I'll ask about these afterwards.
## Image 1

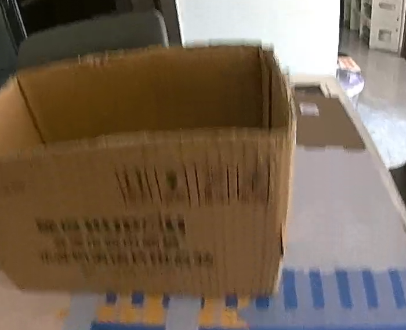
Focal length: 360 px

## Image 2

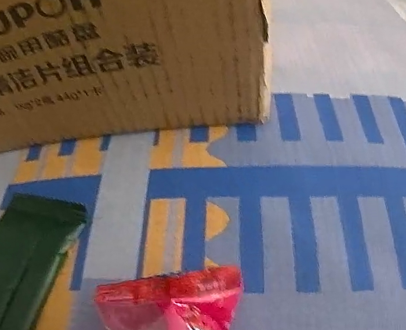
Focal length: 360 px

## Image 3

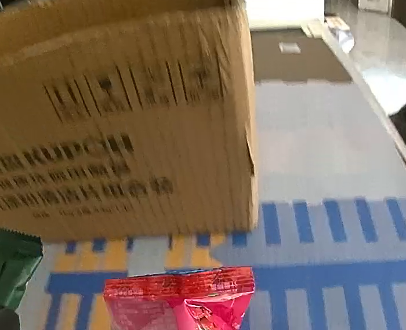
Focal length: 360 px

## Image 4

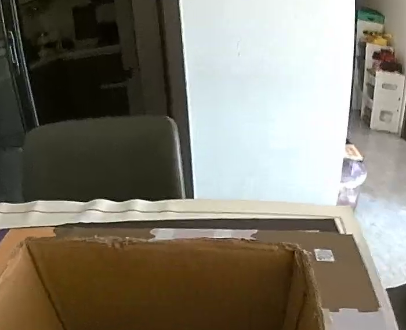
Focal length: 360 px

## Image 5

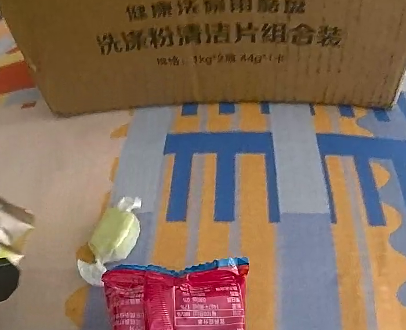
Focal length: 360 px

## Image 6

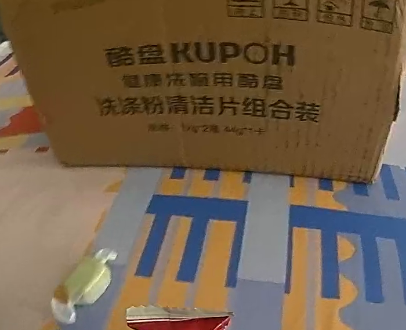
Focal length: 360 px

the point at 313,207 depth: 21.3 cm
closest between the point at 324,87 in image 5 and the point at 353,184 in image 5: The point at 353,184 in image 5
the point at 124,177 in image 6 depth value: 25.1 cm
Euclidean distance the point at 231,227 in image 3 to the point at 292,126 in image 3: 13.7 cm
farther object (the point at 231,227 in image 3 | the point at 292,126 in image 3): The point at 292,126 in image 3
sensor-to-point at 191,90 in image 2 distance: 16.8 cm
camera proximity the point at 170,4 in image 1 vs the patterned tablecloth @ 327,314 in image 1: The patterned tablecloth @ 327,314 in image 1
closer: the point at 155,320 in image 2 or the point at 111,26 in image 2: The point at 155,320 in image 2
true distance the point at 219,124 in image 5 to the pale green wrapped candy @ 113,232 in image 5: 9.4 cm
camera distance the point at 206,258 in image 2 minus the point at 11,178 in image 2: -4.7 cm
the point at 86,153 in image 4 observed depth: 74.5 cm
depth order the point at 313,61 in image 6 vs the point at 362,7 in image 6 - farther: The point at 313,61 in image 6
